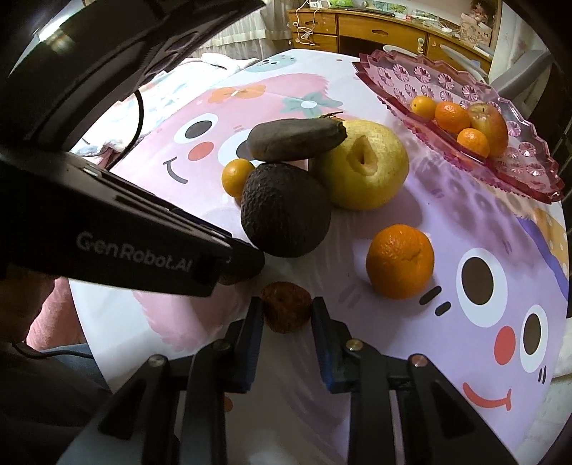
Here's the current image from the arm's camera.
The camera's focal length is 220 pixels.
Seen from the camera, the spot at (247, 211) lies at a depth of 12.2cm.
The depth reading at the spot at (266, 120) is 23.0cm.
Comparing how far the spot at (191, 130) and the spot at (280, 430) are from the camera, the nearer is the spot at (280, 430).
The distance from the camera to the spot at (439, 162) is 17.4cm.
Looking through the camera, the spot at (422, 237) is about 10.9cm away.
